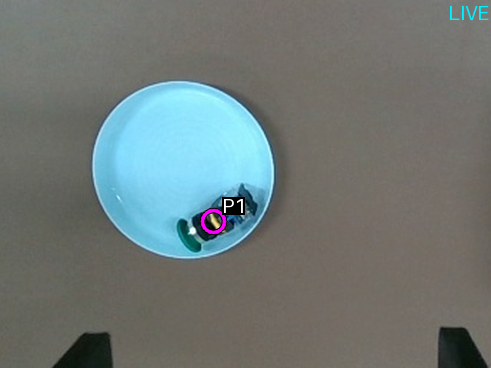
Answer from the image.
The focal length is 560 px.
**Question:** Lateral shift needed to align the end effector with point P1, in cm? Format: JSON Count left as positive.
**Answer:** {"left_cm": 9.0}

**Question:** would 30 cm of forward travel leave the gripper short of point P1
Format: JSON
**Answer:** {"estimate": true}

